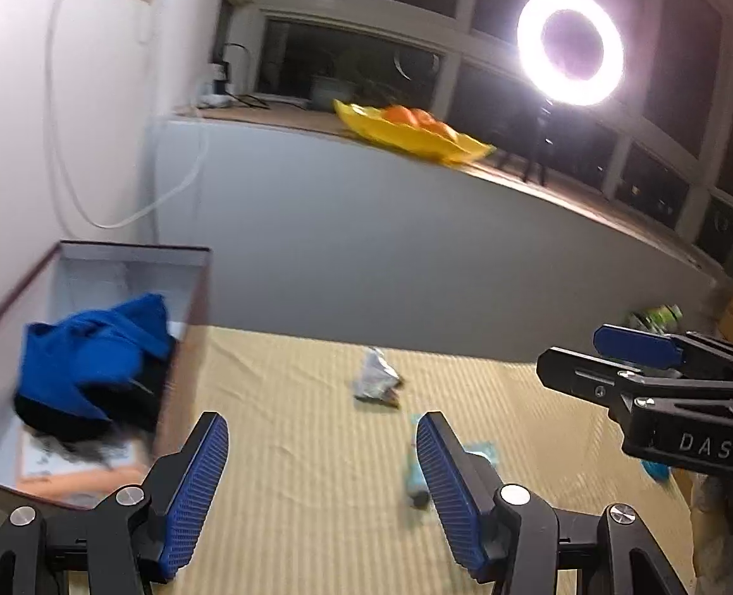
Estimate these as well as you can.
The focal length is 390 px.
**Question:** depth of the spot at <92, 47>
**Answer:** 293 millimeters

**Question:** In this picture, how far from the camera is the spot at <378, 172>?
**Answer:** 636 millimeters

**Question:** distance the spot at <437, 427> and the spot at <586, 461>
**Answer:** 416 millimeters

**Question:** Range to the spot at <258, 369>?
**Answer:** 398 millimeters

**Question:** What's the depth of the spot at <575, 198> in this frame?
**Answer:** 904 millimeters

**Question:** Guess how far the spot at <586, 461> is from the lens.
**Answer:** 393 millimeters

